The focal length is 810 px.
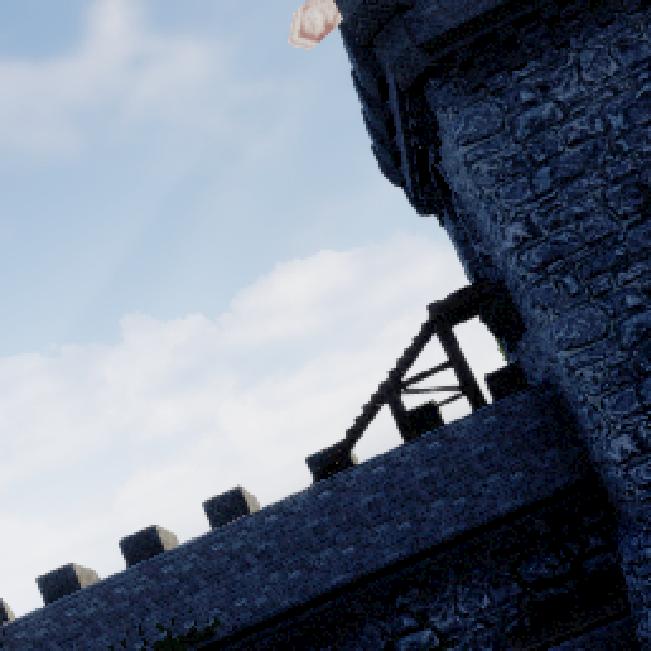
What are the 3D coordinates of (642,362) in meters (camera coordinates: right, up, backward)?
(6.47, -0.79, -16.46)

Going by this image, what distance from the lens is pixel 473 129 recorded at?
1780 centimetres

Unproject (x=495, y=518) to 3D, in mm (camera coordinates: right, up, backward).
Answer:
(4133, -4726, -19308)

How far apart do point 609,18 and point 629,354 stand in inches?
281

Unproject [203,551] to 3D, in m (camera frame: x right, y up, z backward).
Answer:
(-3.13, -5.83, -20.37)

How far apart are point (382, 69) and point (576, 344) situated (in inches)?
333

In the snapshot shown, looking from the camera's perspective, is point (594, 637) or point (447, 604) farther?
point (447, 604)

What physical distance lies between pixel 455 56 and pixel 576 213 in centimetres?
431

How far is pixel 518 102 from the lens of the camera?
17.7 metres

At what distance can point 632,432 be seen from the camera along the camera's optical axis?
16264 mm

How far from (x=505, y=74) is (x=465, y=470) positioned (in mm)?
9200

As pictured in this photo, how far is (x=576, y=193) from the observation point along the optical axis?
1723cm

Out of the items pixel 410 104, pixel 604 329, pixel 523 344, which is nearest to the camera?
pixel 604 329

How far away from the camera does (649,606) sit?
50.6ft

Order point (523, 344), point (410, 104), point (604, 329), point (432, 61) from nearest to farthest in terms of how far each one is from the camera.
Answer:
point (604, 329), point (432, 61), point (410, 104), point (523, 344)

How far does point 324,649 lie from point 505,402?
766cm

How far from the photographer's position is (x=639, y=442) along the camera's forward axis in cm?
1622

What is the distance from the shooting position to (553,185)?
17.3 meters

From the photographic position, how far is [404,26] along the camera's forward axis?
1780cm

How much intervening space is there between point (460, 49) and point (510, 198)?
3396 mm

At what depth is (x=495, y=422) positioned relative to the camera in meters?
19.7

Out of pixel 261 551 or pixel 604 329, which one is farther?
pixel 261 551
